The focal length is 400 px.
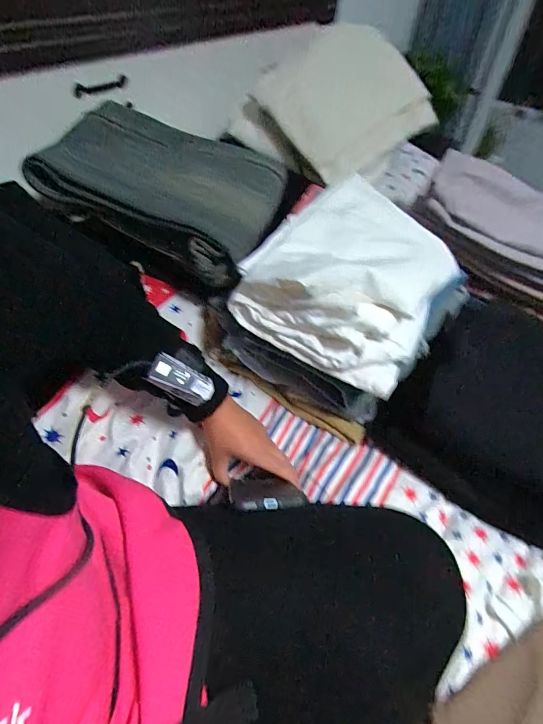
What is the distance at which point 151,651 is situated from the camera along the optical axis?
0.974 feet

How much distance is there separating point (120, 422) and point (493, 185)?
0.73m

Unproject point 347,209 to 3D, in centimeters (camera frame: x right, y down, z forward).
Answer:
(10.9, -21.8, 56.6)

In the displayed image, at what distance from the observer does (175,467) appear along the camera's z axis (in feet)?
1.71

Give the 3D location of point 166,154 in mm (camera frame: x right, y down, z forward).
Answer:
(-174, -344, 659)

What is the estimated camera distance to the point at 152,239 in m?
0.57

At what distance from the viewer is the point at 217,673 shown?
1.171 feet

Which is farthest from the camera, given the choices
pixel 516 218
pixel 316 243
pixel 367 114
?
pixel 367 114

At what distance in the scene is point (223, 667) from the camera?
14.19 inches

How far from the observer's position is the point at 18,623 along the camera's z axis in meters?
0.17

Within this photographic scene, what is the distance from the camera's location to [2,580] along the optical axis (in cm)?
16.7

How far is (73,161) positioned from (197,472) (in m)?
0.48

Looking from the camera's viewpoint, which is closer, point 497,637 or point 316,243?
point 497,637

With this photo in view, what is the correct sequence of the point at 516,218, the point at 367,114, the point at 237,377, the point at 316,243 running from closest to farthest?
the point at 316,243 → the point at 237,377 → the point at 516,218 → the point at 367,114

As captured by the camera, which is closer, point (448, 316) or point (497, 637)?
point (497, 637)

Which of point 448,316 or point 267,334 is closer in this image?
point 267,334

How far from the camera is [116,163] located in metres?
0.61

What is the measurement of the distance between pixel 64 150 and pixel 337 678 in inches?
28.80

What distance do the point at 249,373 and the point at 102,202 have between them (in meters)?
0.32

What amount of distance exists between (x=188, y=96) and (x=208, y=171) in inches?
15.15

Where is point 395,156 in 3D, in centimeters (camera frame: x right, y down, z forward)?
(31.9, -52.9, 102.2)

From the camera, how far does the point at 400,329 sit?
0.48m

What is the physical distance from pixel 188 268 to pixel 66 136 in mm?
275
